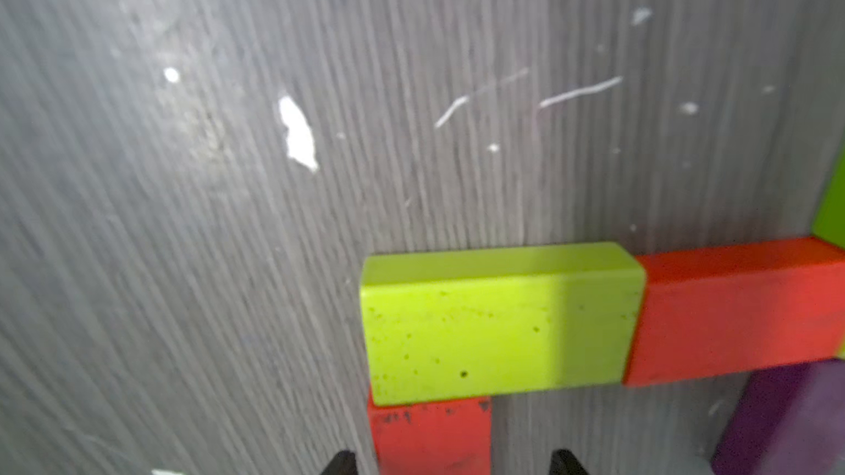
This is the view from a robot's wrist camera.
the lime green building block seen at (499, 319) span across (mm) = 31
the red block seen at (752, 306) depth estimate (mm) = 83
the lime green building block seen at (499, 319) len (mm) = 58
more distant: the purple block seen at (804, 409) or the lime green building block seen at (499, 319) = purple block
